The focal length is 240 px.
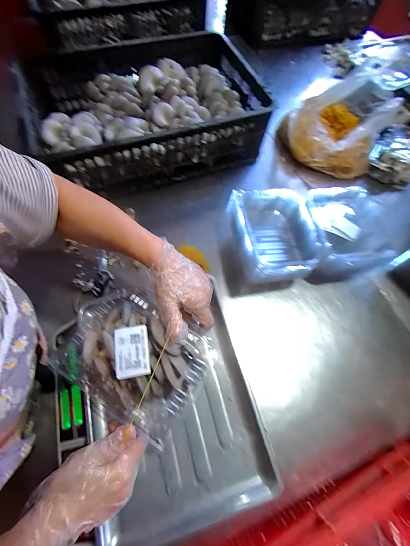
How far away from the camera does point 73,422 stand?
15.59 inches

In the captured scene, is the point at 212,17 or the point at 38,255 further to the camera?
the point at 212,17

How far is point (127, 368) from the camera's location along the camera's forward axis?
0.305 m

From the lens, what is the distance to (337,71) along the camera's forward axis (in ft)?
3.093

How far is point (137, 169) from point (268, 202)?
0.338 metres

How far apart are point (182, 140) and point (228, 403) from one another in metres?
0.581

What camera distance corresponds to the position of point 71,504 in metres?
0.245

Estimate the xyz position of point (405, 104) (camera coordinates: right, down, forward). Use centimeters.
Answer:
(58.3, -49.0, 71.1)

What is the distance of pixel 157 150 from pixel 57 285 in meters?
0.393

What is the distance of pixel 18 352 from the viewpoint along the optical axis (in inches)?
9.87

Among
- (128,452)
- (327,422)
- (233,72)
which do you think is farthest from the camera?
(233,72)

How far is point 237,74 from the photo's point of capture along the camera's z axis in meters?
0.728

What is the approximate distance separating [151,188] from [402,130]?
76.0 cm

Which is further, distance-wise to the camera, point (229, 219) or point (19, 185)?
point (229, 219)

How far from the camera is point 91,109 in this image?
2.260 ft

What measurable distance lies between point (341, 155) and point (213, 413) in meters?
0.712

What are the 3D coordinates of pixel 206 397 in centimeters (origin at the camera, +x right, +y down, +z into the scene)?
(0.3, 18.7, 36.7)

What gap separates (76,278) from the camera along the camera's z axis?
55.2cm

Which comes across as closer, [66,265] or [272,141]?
[66,265]

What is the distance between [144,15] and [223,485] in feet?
4.499

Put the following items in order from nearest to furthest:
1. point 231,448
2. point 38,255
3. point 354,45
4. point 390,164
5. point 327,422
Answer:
point 231,448
point 327,422
point 38,255
point 390,164
point 354,45

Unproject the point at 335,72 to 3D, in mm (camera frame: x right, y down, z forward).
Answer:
(507, -777, 947)

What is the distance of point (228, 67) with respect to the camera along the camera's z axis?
0.742m
